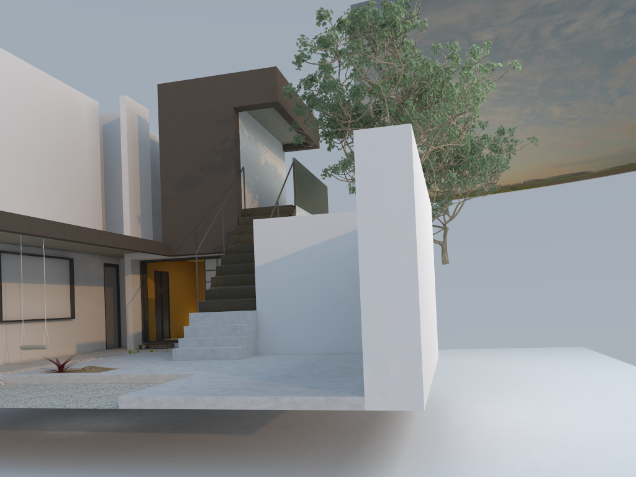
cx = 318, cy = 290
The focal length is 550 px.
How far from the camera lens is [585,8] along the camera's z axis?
1898cm

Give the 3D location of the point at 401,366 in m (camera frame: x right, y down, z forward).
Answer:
(0.69, 0.62, 4.51)

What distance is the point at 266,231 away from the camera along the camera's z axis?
29.7 ft

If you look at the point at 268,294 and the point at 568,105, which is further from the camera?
the point at 568,105

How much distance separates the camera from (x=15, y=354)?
1011 cm

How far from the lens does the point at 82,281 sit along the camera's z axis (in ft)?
39.4

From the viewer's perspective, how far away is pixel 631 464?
489 centimetres

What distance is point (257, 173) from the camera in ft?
42.1

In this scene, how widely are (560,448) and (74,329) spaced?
32.3 ft

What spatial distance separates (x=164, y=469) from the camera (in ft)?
17.5

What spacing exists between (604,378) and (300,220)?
6.17m

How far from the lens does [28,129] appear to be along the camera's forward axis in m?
10.7

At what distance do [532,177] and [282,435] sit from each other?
1703cm

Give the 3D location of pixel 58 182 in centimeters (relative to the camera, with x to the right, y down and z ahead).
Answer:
(-540, -225, 1142)

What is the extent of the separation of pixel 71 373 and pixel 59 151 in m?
6.19

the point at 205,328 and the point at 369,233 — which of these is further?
the point at 205,328

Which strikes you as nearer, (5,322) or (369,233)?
(369,233)

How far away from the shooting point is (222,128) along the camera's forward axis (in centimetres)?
1159

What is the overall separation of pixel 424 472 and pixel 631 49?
1866 centimetres

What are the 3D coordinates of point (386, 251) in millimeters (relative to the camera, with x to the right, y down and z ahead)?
(565, -325, 4556)

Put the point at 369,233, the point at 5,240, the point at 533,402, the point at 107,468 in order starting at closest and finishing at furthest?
1. the point at 369,233
2. the point at 107,468
3. the point at 533,402
4. the point at 5,240

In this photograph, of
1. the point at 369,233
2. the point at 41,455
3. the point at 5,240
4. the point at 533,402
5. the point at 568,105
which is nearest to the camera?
the point at 369,233

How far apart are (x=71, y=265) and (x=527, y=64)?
17.4 m
